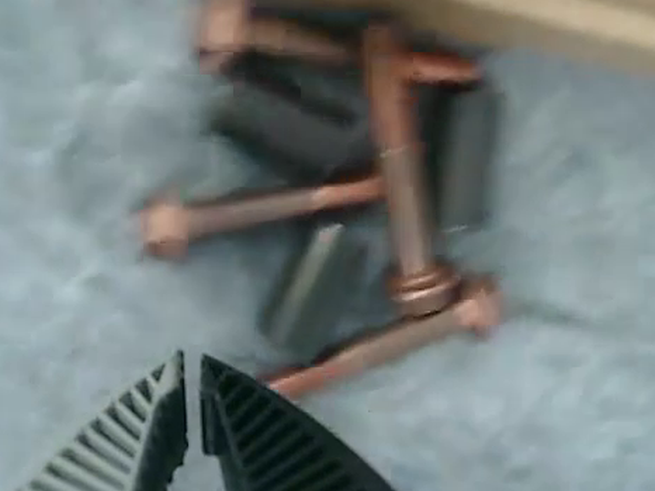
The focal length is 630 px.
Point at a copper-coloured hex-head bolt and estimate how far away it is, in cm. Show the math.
Position in the image: (422, 284)
Edges: (368, 29), (431, 313)
Apparent size = √((431 - 368)² + (313 - 29)²) = 291 px
True size ≈ 6.7 cm
Depth = focal length × true size / apparent size = 630 × 6.7 / 291 = 14.5 cm
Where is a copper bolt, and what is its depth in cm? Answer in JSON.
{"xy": [475, 310], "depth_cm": 15.7}
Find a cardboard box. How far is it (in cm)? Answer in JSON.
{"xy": [626, 14], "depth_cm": 14.1}
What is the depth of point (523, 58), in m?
0.150
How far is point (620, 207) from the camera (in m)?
0.159
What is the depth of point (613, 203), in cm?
15.9
